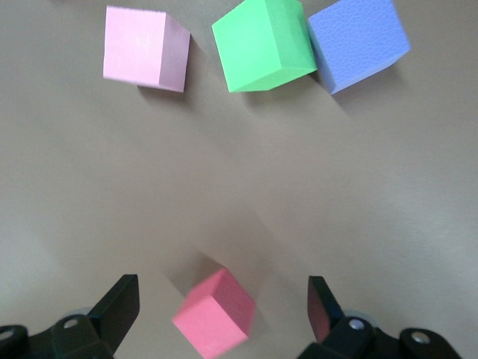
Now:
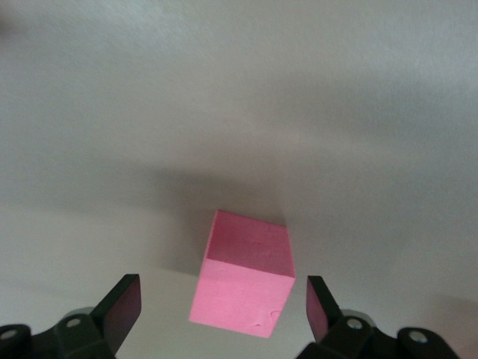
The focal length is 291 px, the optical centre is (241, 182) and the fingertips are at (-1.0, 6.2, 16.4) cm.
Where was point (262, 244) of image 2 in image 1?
[239, 305]
